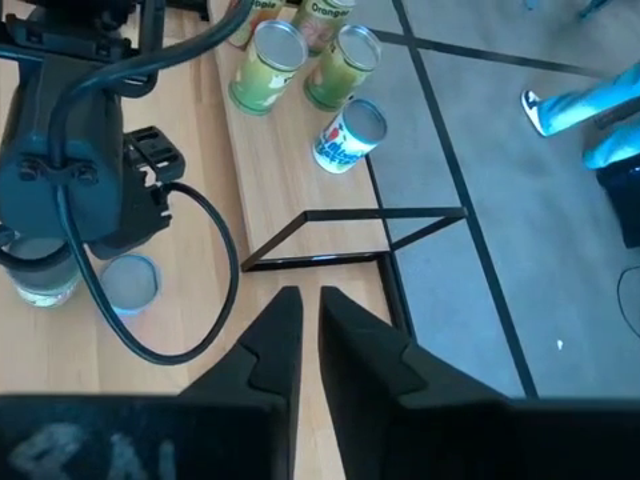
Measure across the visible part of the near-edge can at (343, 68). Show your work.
Physical span ~ 6.3 cm
Edges: (324, 52), (360, 83)
Span in the image = sqrt((360 - 324)**2 + (83 - 52)**2) = 48 px
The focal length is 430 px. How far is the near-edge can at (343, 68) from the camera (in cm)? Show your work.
Depth = focal length * physical span / span in the image = 430 * 6.3 / 48 = 56.4 cm
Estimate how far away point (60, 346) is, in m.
0.443
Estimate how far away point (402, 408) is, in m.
0.057
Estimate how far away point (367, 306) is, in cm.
59.4
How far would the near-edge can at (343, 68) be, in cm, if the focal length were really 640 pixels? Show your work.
Depth = focal length * physical span / span in the image = 640 * 6.3 / 48 = 84.0 cm
